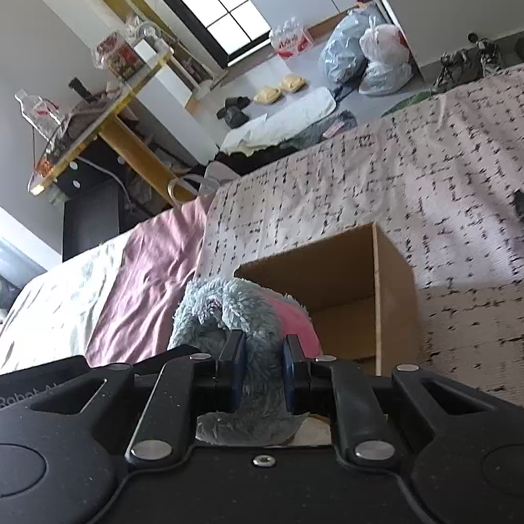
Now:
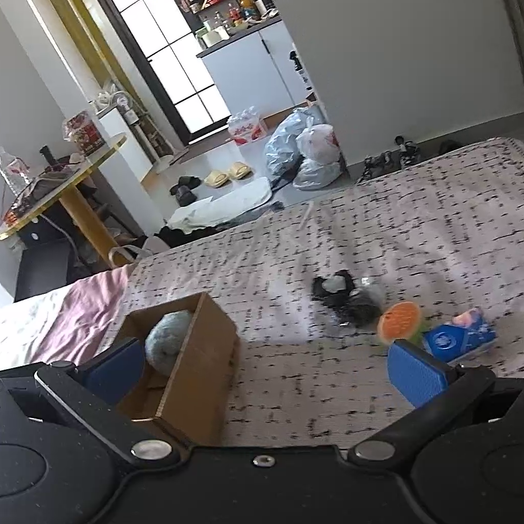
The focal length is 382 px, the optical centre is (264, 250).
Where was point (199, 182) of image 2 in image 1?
[248, 101]
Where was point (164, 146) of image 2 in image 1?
[201, 72]
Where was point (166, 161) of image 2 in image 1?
[206, 86]
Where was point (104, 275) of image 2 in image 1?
[171, 214]
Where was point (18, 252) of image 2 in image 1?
[59, 205]
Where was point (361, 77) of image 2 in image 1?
out of view
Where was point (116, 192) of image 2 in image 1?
[160, 121]
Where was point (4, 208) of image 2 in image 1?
[36, 156]
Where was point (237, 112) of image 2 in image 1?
[278, 25]
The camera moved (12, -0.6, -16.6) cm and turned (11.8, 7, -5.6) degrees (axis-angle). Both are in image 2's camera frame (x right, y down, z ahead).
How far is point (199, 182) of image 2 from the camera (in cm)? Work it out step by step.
In image 1: (248, 101)
Lens distortion: too large to triangulate
Depth by eye ~ 238.9 cm
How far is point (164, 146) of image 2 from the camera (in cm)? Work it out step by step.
In image 1: (201, 72)
Lens distortion: too large to triangulate
Depth by eye ~ 321.0 cm
